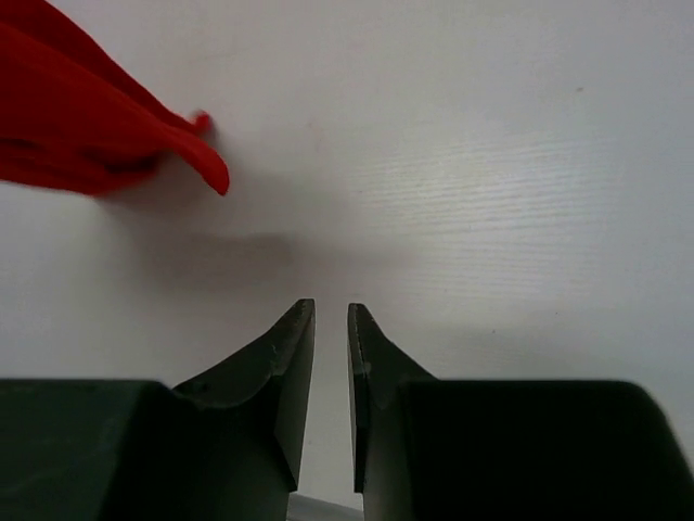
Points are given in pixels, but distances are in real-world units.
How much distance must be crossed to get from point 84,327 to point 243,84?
0.303 meters

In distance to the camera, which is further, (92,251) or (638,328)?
(92,251)

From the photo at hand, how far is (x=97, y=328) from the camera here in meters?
0.439

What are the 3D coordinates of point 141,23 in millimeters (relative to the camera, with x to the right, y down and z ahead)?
(-233, -276, 475)

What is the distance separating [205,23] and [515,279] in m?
0.396

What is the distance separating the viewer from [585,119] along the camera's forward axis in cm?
27.9

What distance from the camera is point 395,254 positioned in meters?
0.319

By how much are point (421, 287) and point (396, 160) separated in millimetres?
100

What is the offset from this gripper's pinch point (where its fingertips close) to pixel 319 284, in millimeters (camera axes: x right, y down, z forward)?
(-16, -2, 192)

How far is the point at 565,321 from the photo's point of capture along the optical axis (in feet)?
0.880

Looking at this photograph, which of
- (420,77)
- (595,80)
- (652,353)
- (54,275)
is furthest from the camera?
(54,275)

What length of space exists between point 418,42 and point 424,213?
140 mm

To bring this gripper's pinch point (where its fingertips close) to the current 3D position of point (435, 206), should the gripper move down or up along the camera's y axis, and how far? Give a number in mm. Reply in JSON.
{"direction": "up", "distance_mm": 61}

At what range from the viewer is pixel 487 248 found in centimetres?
29.3

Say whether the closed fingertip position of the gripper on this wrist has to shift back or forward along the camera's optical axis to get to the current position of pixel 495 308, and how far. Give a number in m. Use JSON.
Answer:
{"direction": "forward", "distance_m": 0.137}

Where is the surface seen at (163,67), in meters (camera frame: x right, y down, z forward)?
(-0.197, -0.213, 0.450)

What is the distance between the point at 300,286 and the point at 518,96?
21.5 cm

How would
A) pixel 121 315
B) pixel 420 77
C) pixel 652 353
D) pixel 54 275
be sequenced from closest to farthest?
pixel 652 353 → pixel 420 77 → pixel 121 315 → pixel 54 275

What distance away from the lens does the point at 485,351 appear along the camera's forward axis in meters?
0.285

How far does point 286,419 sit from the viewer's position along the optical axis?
0.109 meters

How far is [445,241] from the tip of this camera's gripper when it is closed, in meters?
0.178

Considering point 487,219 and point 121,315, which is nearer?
point 487,219

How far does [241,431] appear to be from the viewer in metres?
0.063

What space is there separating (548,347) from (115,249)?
0.416m

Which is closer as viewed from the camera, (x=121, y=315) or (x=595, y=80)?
(x=595, y=80)

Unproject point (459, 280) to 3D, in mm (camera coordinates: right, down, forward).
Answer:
(78, 9, 298)

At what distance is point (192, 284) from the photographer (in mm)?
394
